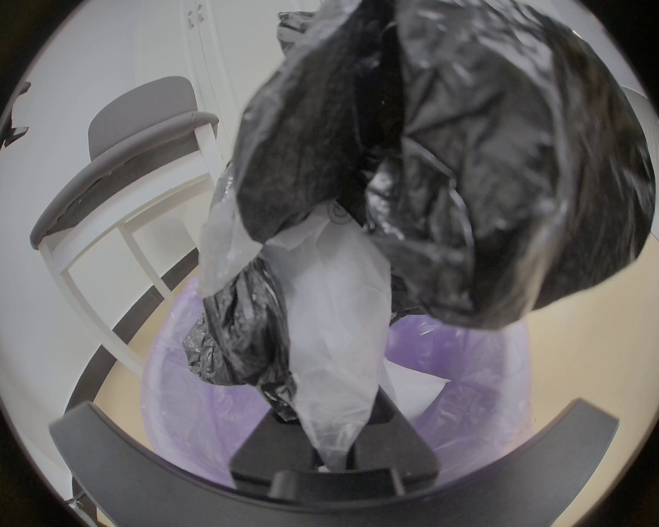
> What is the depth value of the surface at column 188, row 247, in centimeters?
85.8 centimeters from the camera.
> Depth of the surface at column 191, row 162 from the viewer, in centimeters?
Depth: 19.2 centimeters.
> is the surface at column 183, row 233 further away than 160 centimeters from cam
No
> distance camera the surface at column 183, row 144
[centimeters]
Its depth is about 17.5 centimeters.
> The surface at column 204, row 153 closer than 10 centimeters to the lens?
No
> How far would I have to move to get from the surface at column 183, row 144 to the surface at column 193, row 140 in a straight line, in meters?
I'd say 0.014 meters.
